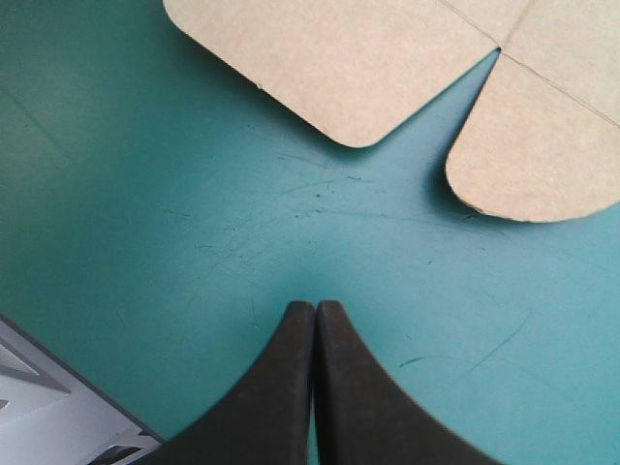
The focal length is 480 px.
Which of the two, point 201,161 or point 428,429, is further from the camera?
point 201,161

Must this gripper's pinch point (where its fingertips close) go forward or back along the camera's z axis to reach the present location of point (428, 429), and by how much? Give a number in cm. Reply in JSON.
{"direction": "back", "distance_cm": 5.4}

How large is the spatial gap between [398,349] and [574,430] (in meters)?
0.096

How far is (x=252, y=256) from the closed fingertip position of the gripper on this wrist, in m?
0.135

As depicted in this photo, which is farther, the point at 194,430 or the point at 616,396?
the point at 616,396

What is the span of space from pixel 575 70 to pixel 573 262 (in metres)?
0.101

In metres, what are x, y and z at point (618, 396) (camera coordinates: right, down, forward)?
(0.157, 0.095, 0.244)

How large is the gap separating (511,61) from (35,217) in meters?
0.266

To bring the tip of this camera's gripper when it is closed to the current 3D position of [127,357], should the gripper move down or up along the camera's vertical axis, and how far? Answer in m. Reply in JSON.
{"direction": "down", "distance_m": 0.044}

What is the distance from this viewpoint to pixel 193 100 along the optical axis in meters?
0.262

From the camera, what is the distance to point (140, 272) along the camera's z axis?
0.831ft

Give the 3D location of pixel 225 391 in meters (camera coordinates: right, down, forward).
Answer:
(-0.043, 0.093, 0.247)

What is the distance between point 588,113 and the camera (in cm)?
25.3

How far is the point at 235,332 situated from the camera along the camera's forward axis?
0.250 metres

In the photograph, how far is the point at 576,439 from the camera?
24.3 cm

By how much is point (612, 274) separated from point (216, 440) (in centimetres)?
25.2

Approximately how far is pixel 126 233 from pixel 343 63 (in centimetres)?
14.7

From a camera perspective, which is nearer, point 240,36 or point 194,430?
point 194,430

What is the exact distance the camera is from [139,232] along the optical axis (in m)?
0.255

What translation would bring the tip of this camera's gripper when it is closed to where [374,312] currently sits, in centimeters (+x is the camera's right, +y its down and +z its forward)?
(3.3, 2.1, 12.8)

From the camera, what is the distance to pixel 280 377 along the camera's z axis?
3.28 inches

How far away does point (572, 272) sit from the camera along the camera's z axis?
251 millimetres

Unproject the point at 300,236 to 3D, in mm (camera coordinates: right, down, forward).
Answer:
(-4, 14, 254)

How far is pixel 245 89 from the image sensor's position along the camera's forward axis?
26.2 cm

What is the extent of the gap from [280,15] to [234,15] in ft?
0.080
